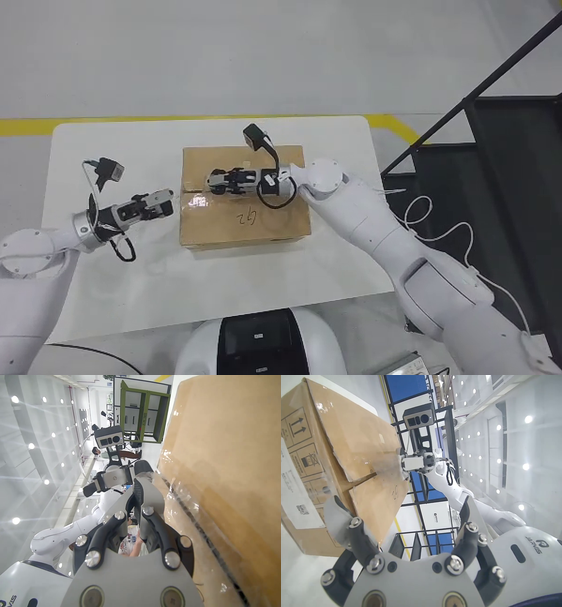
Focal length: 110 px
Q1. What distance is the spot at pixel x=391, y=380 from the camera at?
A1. 91.1 inches

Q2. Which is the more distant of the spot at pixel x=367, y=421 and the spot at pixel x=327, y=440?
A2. the spot at pixel x=367, y=421

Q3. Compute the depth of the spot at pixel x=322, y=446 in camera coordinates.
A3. 4.2 inches

